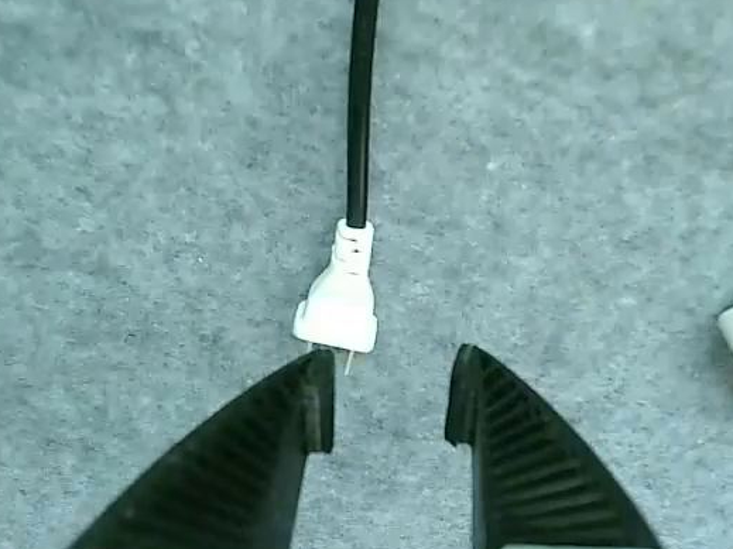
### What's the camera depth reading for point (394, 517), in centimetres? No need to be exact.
24

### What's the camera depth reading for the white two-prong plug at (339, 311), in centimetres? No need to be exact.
18

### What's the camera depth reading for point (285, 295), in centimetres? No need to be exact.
19

